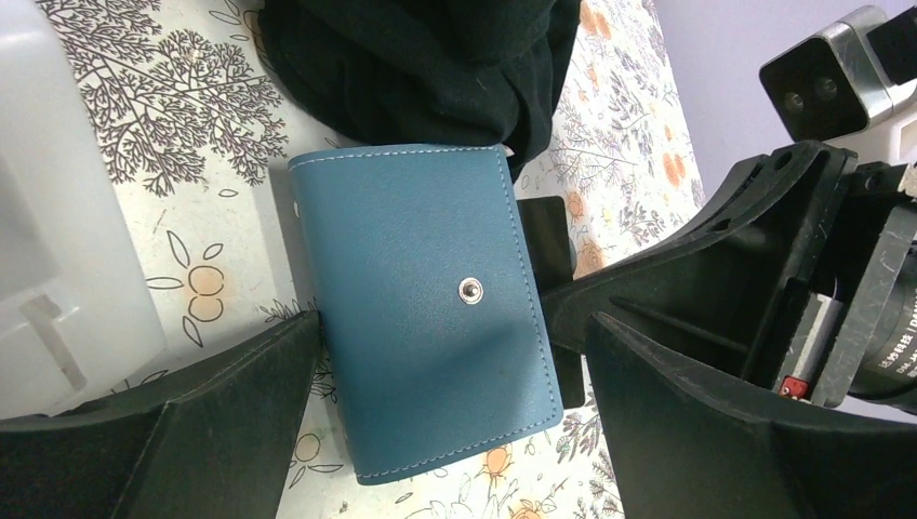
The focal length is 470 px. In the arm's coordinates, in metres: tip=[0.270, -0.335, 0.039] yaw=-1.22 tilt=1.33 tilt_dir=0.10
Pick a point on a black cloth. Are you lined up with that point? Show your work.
Black cloth: pixel (409, 70)
Spot straight below the gripper: (448, 323)
Offset right in the image ≈ -0.036 m
Offset up in the image ≈ 0.068 m
Image right, in the arm's axes = (cos(yaw), sin(yaw)) = (cos(-1.22), sin(-1.22)) = (0.344, -0.939)
Image up, in the arm's axes = (-sin(yaw), cos(yaw)) = (0.939, 0.344)
Move = offset right × image right + offset up × image up = -0.036 × (0.344, -0.939) + 0.068 × (0.939, 0.344) = (0.051, 0.057) m
Goal = tip + move = (0.270, -0.335) + (0.051, 0.057) = (0.321, -0.278) m
Distance to move = √(0.051² + 0.057²) = 0.076 m
Lined up (within 0.02 m)? 0.076 ≥ 0.02, so no
